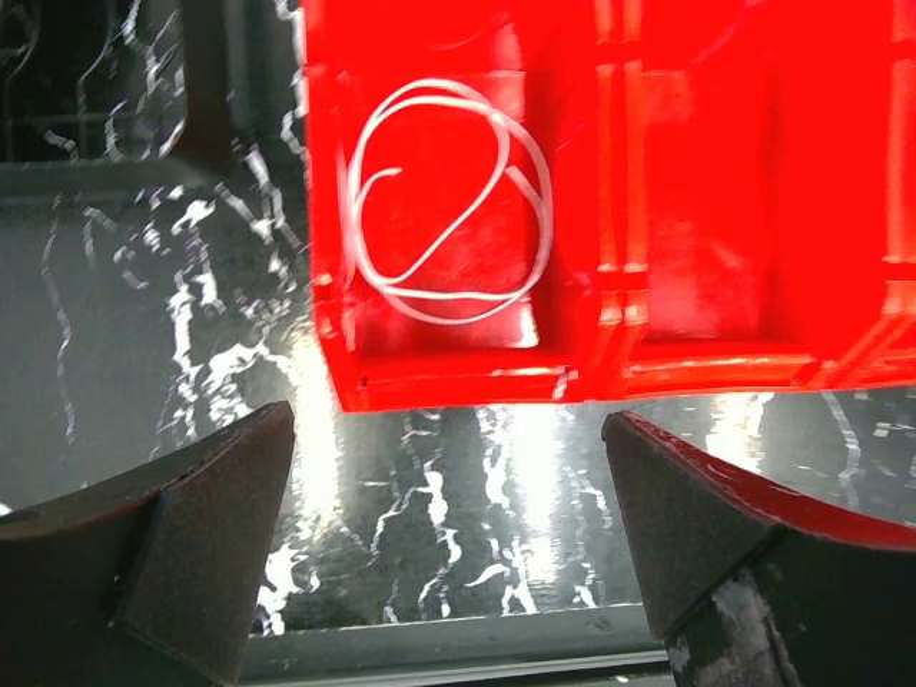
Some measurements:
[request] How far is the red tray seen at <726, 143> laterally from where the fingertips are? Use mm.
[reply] Approximately 142 millimetres right.
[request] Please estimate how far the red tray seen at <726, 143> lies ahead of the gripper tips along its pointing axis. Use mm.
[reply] 192 millimetres from the fingertips.
